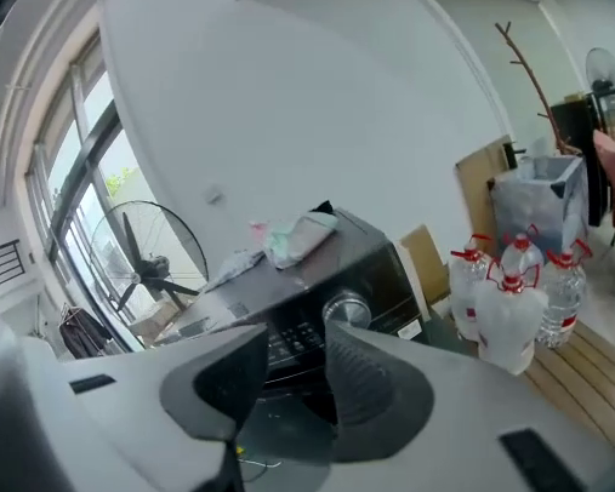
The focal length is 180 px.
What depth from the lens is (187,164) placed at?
3.211 feet

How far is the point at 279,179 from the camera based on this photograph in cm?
102.8

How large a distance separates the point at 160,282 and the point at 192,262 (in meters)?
0.313

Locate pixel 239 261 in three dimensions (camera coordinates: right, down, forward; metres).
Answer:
(-0.248, 0.056, 0.641)

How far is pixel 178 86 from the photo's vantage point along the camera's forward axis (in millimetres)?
805

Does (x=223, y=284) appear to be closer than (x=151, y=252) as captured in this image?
Yes

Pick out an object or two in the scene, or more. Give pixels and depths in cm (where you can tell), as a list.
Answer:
- water bottles (513, 299)
- washing machine (392, 280): 25.9 cm
- dial (346, 307): 24.4 cm

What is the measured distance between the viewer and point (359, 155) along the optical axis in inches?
38.74

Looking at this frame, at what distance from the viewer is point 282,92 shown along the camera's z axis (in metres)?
0.867

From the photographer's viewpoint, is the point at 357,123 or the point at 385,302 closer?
the point at 385,302

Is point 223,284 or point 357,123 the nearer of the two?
point 223,284

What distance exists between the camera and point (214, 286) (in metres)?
0.601

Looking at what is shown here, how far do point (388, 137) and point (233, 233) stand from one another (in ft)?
3.693

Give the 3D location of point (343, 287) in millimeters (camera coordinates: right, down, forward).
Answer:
(52, 59, 255)

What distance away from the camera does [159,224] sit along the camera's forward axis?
3.366 feet

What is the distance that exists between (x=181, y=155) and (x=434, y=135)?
1.638m

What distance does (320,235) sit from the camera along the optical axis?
15.61 inches

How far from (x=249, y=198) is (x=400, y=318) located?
3.324 ft
